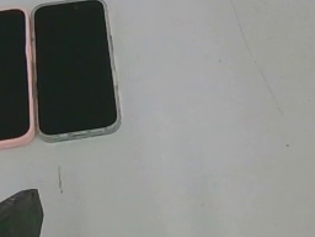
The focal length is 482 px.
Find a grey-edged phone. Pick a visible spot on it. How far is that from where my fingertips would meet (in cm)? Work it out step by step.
Where the fingertips would meet: pixel (180, 196), depth ~ 14.9 cm
Grey-edged phone: pixel (75, 67), depth ~ 45.2 cm
Forward = object depth - fingertip depth = 45.2 - 14.9 = 30.3 cm
Right of the fingertips ~ -10.2 cm
Down from the fingertips ~ -8.4 cm
Straight-line distance = sqrt(forward**2 + right**2 + down**2) = sqrt(30.3**2 + (-10.2)**2 + (-8.4)**2) = 33.1 cm
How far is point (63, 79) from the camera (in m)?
0.445
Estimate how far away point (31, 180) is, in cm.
40.7
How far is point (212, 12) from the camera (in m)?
0.495
